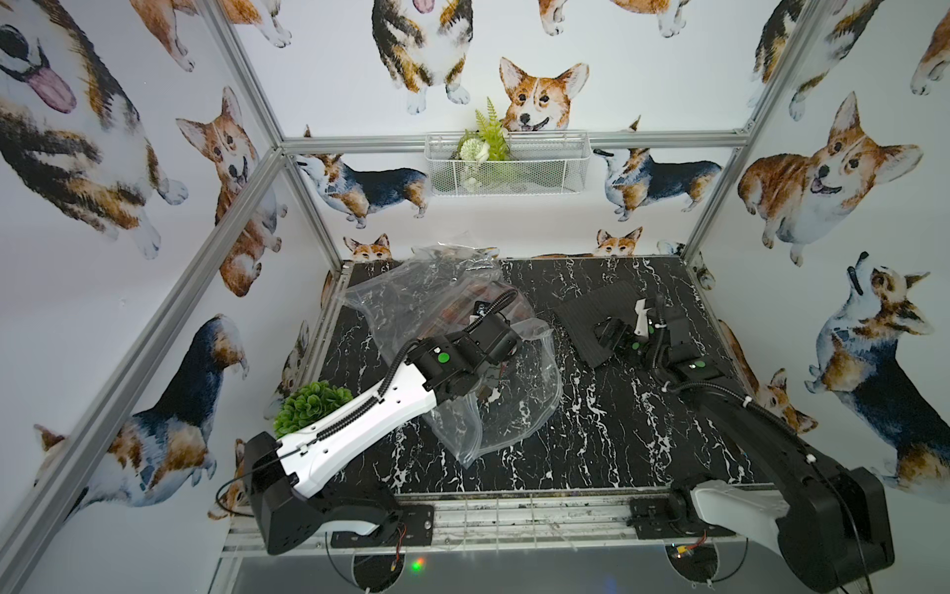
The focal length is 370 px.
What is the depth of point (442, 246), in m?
1.23
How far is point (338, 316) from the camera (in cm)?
111.1
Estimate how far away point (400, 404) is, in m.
0.46
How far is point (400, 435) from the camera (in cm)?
87.5
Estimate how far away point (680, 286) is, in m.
1.18
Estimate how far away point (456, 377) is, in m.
0.49
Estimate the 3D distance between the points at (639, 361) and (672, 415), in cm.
29.7
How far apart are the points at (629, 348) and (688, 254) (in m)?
0.69
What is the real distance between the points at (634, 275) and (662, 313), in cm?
57.4
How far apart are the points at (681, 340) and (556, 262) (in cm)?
64.3
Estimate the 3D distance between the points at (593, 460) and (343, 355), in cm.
69.8
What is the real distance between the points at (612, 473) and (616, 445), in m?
0.06
